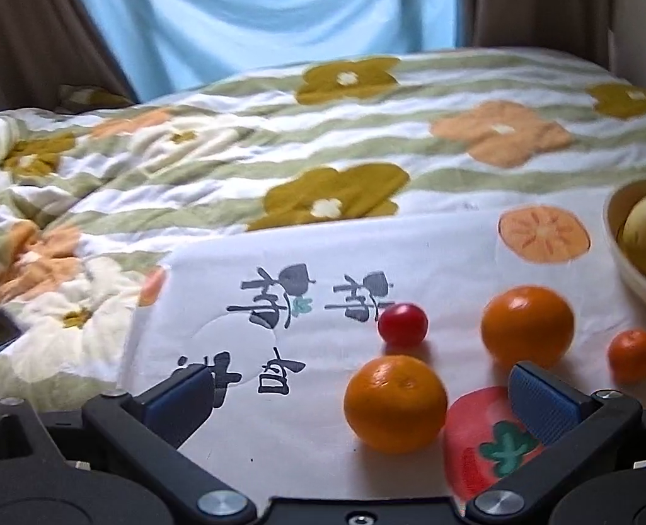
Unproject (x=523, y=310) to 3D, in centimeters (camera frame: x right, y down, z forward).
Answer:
(11.9, 2.9, 26.2)

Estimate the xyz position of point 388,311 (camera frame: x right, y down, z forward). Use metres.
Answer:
(0.043, 0.032, 0.311)

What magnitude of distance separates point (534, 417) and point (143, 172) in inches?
39.37

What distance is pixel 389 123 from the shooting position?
0.95m

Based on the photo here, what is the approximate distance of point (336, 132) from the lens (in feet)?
3.14

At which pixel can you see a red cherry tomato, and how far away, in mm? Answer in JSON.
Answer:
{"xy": [403, 324], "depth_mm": 303}

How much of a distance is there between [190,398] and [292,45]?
5.176 feet

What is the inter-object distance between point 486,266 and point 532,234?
0.202ft

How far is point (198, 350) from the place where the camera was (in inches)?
13.35

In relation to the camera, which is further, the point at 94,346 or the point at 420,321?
the point at 94,346

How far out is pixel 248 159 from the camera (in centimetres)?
95.2

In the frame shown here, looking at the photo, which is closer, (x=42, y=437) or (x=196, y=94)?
(x=42, y=437)

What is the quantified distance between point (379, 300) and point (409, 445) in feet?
0.44

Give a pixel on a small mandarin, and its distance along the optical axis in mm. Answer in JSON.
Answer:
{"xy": [633, 355], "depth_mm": 242}

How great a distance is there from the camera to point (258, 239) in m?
0.43

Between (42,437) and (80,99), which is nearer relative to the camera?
(42,437)

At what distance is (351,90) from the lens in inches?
43.90

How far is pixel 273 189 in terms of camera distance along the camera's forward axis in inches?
33.42

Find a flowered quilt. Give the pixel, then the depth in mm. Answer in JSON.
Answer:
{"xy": [307, 152], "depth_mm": 925}

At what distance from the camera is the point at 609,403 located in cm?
8.6
